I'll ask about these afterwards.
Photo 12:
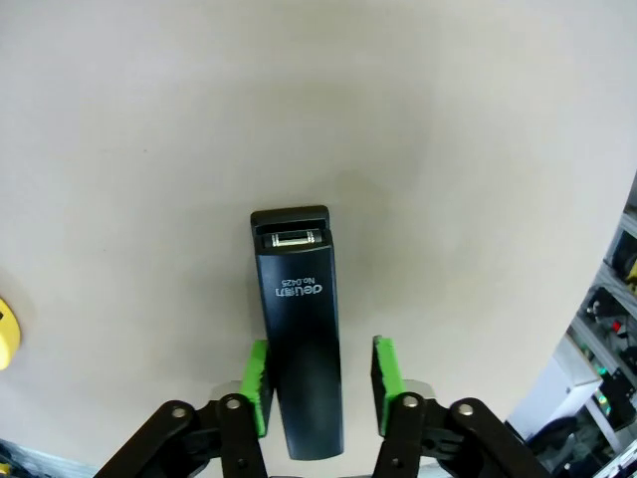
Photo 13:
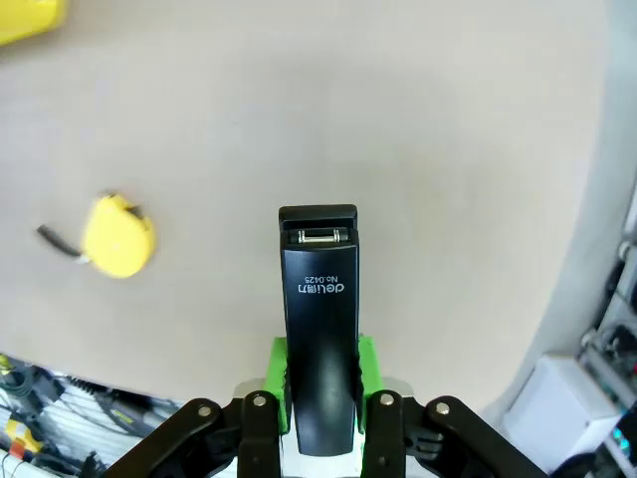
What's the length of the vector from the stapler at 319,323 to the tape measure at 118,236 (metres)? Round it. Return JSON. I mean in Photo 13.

{"value_m": 0.21}

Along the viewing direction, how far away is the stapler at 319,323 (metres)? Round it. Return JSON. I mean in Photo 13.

{"value_m": 0.12}

